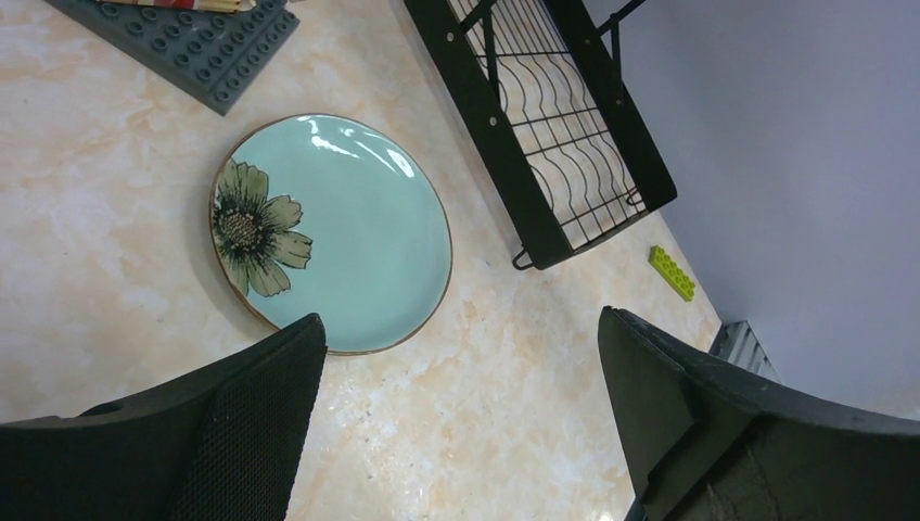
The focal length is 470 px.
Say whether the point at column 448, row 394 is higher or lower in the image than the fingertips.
lower

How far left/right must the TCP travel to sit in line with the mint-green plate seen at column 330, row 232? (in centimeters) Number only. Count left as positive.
11.1

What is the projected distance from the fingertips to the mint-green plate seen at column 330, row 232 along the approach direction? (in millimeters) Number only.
178

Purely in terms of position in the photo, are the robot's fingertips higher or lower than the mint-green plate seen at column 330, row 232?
lower

